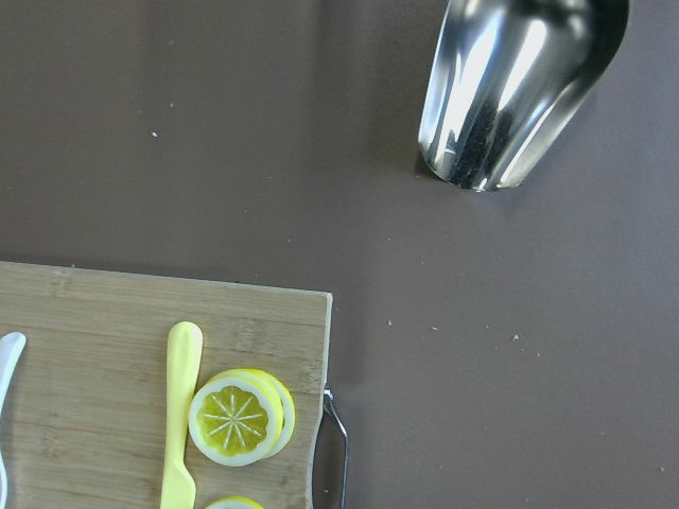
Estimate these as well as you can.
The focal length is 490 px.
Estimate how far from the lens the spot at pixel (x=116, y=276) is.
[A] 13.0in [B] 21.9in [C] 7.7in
[A] 13.0in
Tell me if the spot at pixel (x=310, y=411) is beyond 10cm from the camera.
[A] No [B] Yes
[B] Yes
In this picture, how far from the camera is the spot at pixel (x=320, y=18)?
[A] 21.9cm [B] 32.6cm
[B] 32.6cm
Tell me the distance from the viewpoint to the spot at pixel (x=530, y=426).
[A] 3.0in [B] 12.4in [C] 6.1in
[B] 12.4in
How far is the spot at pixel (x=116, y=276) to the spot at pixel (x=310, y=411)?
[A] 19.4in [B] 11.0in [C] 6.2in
[C] 6.2in
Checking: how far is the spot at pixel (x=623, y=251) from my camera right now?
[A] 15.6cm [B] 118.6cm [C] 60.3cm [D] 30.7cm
[D] 30.7cm
